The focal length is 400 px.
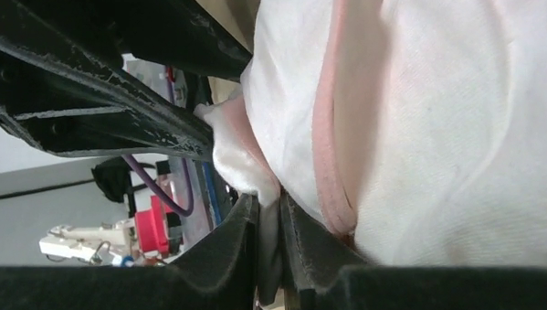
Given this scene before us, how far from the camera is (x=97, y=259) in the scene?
3.395 ft

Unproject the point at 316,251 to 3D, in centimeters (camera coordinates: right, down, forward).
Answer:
(0.9, 2.1, 8.6)

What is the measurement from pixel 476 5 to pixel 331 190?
0.172 feet

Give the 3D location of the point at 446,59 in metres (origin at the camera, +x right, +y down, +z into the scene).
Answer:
(0.032, -0.018, 0.073)

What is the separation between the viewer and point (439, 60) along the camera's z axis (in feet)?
0.24

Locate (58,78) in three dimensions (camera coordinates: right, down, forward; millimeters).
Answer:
(-80, -28, 147)

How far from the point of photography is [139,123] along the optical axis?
153 mm

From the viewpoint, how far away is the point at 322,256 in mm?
82

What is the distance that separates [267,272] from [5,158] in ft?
9.87

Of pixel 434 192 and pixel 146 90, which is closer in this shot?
pixel 434 192

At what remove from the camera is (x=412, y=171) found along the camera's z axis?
0.280ft

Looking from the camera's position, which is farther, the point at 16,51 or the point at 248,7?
the point at 248,7

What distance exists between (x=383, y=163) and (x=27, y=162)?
2.99 m

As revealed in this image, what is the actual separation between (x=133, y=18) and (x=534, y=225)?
17.1 cm

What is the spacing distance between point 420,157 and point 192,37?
11.9cm

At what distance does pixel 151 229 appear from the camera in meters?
1.07

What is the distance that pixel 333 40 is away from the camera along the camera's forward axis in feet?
0.30

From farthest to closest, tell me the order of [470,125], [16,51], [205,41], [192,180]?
[192,180]
[205,41]
[16,51]
[470,125]

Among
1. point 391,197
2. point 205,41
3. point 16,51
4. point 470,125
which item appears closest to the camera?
point 470,125

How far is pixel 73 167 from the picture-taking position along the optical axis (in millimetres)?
2791

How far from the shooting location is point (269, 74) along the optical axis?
0.12m

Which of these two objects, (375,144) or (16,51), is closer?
(375,144)

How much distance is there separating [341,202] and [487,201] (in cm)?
3.8
